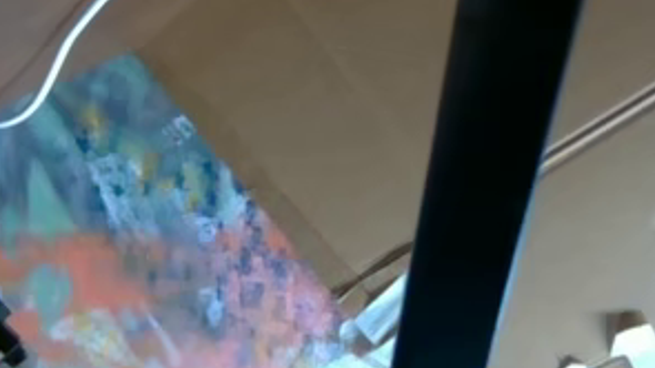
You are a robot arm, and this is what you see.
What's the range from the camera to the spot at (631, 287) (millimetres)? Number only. 969
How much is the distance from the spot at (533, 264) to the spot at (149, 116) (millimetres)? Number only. 580
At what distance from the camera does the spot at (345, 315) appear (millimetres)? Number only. 1085
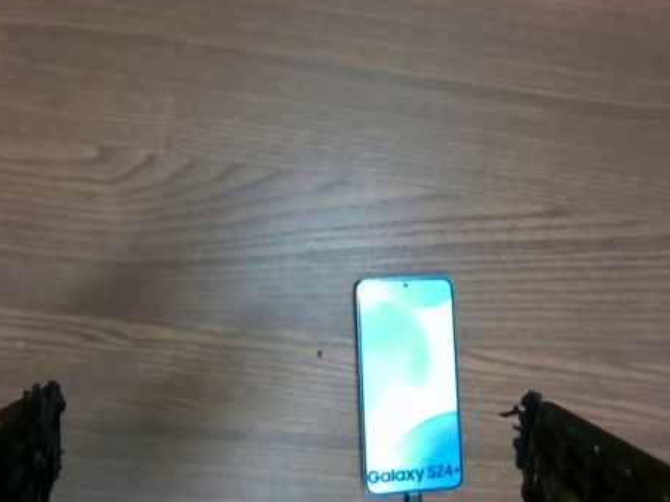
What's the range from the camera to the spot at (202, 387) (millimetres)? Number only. 339
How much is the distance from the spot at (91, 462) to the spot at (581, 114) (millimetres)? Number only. 469
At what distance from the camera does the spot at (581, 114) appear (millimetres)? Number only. 420
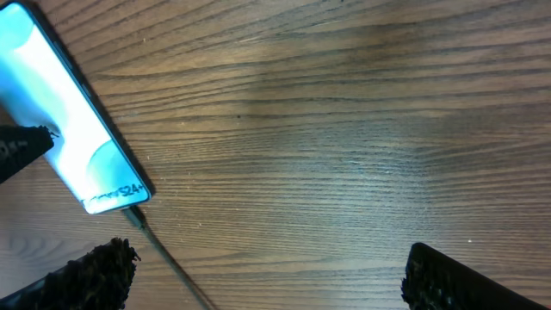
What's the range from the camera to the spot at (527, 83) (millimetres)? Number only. 129
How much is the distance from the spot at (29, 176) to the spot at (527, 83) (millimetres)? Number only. 387
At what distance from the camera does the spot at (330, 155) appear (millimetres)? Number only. 173
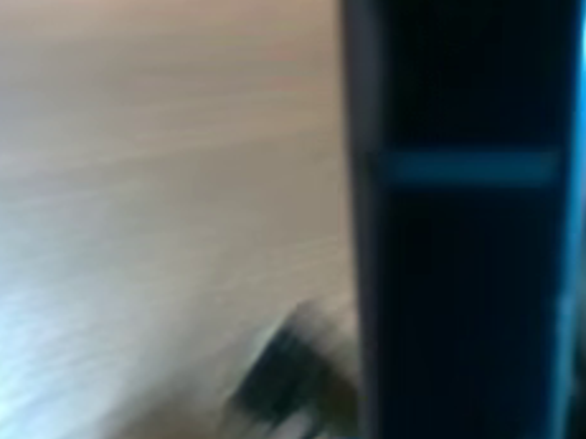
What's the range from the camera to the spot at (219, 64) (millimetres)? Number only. 461
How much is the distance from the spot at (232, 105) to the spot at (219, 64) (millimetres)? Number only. 24
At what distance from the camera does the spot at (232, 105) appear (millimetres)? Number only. 455
